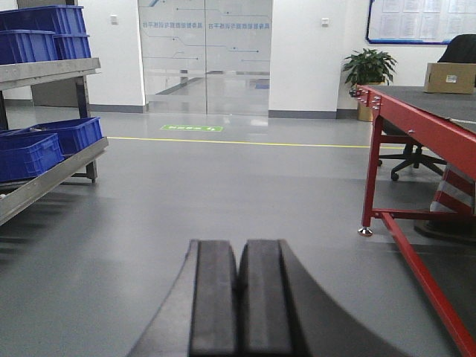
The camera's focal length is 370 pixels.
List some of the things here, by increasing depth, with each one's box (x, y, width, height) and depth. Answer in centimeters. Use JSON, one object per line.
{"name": "metal shelf rack", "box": [0, 58, 108, 167], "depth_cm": 163.3}
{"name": "blue plastic crate", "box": [0, 30, 58, 35], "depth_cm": 167.5}
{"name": "blue plastic crate", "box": [0, 134, 64, 48], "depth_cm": 178.4}
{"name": "cardboard box", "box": [424, 62, 52, 32], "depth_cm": 190.7}
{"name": "blue plastic crate", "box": [0, 5, 86, 29], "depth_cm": 205.3}
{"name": "blue plastic crate", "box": [54, 34, 37, 26], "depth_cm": 210.7}
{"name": "blue plastic crate", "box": [29, 117, 74, 39], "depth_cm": 218.5}
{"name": "green potted plant", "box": [343, 48, 54, 73], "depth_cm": 465.9}

